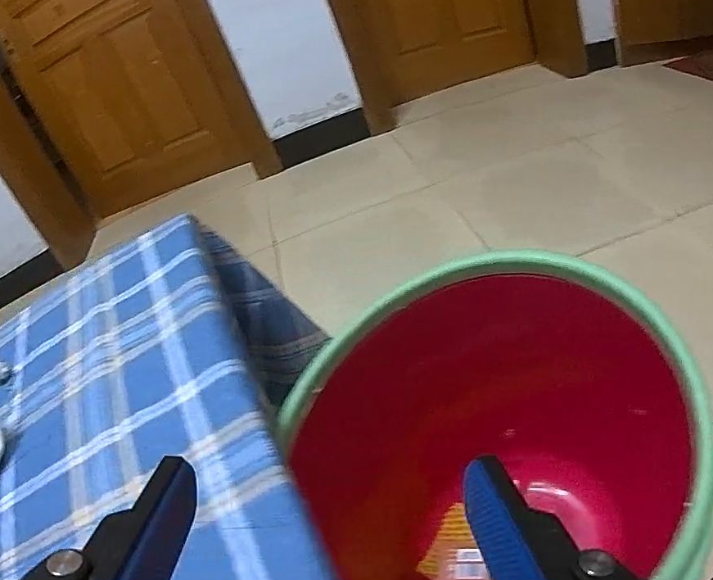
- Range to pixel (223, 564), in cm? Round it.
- 19 cm.
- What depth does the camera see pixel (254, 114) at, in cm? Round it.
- 167 cm.
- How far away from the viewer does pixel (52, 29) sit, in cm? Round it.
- 150 cm.
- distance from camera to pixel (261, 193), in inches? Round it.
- 68 in.
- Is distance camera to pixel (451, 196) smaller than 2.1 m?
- Yes.
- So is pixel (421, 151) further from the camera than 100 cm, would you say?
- Yes.
